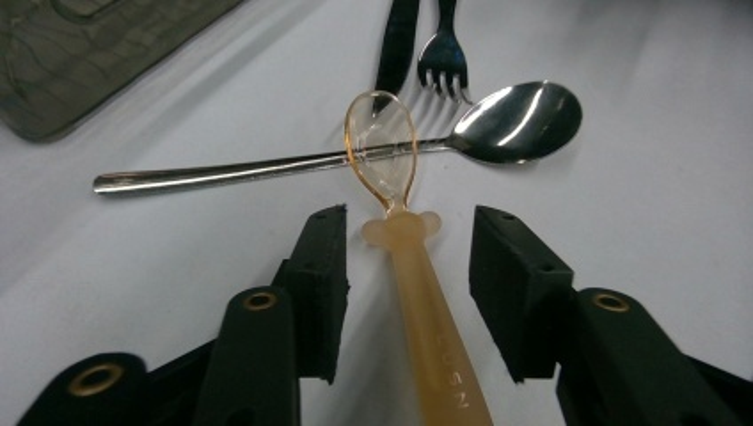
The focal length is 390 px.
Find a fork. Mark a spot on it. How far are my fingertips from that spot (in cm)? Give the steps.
Where the fingertips would meet: pixel (411, 234), depth ≈ 11.2 cm
Fork: pixel (443, 66), depth ≈ 18.0 cm
Forward = object depth − fingertip depth = 18.0 − 11.2 = 6.8 cm
Right of the fingertips ≈ 2.1 cm
Down from the fingertips ≈ -7.5 cm
Straight-line distance = √(forward² + right² + down²) = √(6.8² + 2.1² + (-7.5)²) = 10.3 cm
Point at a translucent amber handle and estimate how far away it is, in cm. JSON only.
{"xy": [450, 396], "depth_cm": 9.9}
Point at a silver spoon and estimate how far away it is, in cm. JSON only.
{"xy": [521, 123], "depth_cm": 15.0}
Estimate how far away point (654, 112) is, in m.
0.182
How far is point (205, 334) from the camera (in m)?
0.115
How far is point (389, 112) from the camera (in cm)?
16.3
